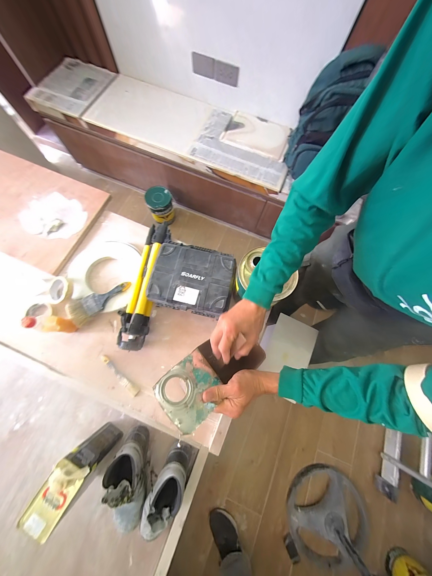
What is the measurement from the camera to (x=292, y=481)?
39.24 inches

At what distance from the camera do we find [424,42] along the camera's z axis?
15.6 centimetres

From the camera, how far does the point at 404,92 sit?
177 mm

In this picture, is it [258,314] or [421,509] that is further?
[421,509]

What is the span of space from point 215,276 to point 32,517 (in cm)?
79.2

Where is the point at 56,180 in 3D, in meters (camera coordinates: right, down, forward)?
(-0.671, -0.455, 0.777)

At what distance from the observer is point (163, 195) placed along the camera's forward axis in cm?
122.3

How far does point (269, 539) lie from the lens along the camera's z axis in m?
0.928

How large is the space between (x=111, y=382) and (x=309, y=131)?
1.236 meters

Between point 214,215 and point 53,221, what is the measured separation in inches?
36.27

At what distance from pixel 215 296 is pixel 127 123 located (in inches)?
49.37

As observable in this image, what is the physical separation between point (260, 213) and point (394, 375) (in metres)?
1.080

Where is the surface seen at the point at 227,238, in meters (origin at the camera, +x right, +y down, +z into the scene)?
(0.085, -0.372, 1.391)

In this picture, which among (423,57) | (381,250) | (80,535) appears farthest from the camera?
(80,535)

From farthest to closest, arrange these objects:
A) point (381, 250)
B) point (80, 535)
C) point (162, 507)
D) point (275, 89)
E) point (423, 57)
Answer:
point (275, 89)
point (80, 535)
point (162, 507)
point (381, 250)
point (423, 57)

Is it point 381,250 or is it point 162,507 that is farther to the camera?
point 162,507

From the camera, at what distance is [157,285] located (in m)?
0.579

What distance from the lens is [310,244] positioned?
1.090ft

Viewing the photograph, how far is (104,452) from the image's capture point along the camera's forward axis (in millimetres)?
618

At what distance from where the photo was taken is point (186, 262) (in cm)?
60.1

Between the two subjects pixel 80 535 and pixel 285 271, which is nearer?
pixel 285 271

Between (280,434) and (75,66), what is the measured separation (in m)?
2.389

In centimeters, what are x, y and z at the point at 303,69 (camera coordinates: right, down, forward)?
(46.5, -117.0, 98.6)
